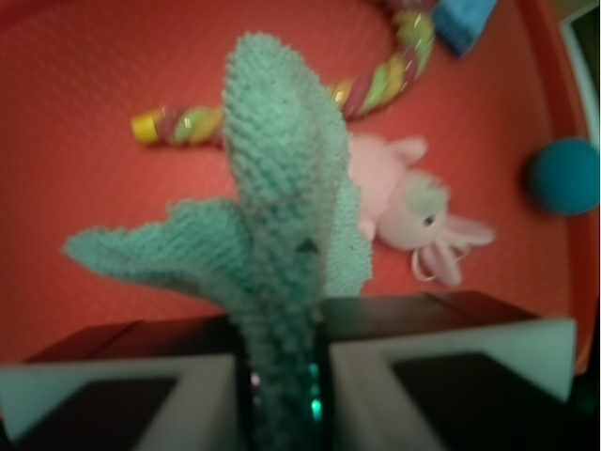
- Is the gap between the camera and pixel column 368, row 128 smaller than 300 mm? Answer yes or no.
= Yes.
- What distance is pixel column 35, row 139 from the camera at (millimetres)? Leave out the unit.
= 155
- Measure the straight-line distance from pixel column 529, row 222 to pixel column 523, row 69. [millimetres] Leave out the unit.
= 90
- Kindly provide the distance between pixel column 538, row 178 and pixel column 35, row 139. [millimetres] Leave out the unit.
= 269
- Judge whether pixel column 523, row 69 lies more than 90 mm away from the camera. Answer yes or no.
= Yes.
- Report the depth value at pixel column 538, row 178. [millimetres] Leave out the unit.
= 154
